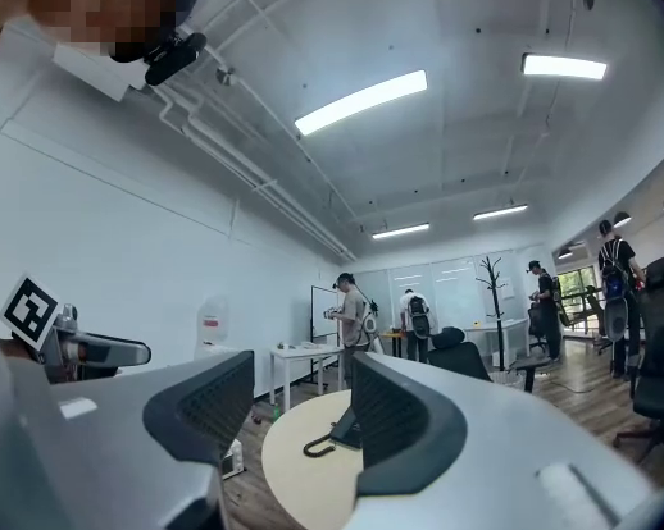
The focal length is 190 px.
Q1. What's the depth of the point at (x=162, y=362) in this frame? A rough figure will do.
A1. 1.2 m.

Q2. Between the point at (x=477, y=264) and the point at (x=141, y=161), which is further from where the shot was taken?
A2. The point at (x=477, y=264).

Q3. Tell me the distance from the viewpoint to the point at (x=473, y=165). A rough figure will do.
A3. 3.2 m.

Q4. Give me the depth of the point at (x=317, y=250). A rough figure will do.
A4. 4.4 m.

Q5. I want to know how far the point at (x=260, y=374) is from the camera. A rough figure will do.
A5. 2.3 m.

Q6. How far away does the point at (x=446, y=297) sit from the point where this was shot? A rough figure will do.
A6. 4.4 m.

